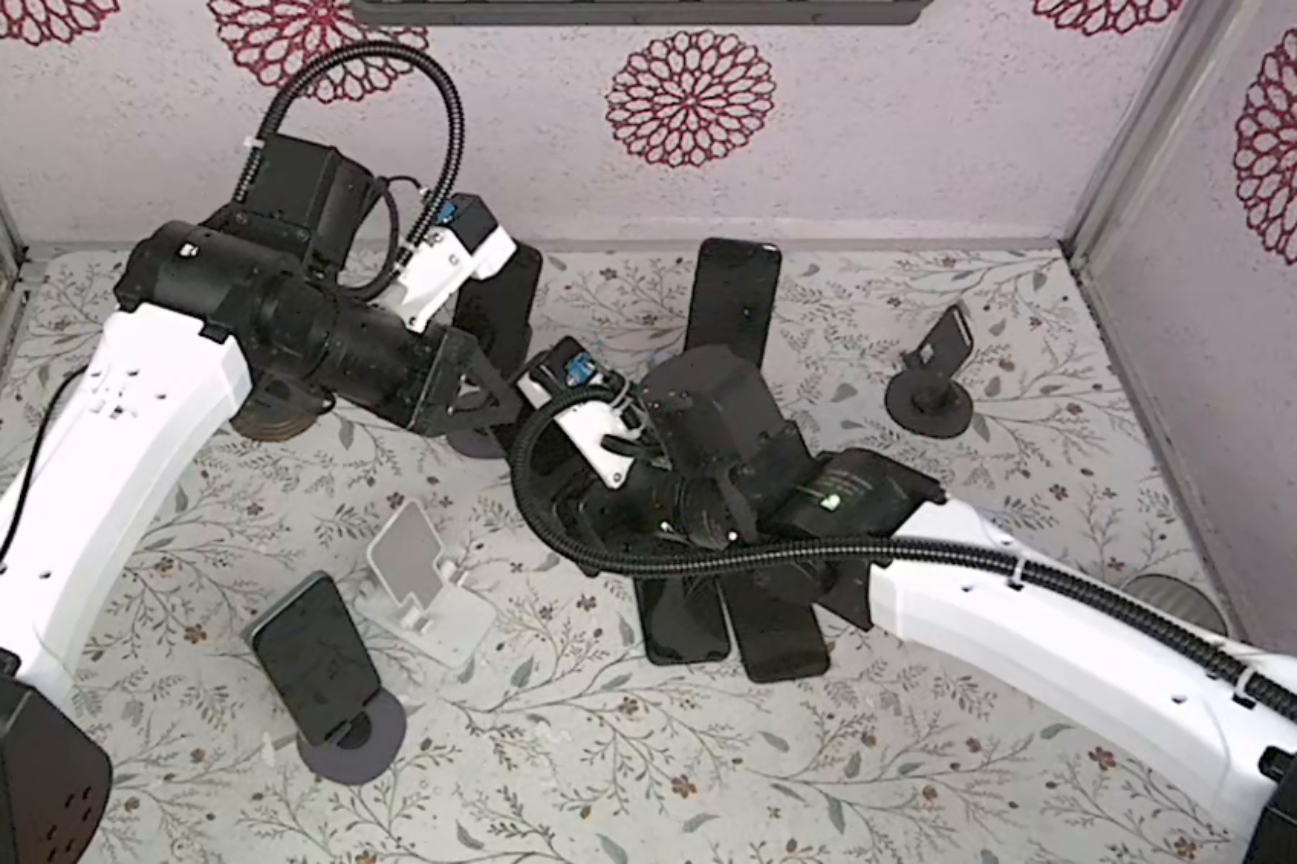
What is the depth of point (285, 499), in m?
1.04
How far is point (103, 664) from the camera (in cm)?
94.0
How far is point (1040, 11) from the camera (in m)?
1.07
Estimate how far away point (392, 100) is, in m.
1.14
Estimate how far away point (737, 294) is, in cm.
99.9
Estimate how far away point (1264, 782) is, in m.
0.44
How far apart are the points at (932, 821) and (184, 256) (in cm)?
69.3
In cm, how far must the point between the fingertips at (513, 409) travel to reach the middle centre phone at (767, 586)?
22.0
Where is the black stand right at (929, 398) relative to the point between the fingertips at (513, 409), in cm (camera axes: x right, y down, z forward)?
39.7, 0.4, 32.1
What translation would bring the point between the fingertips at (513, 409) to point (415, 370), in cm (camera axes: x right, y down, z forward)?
-5.9, -2.6, -8.1
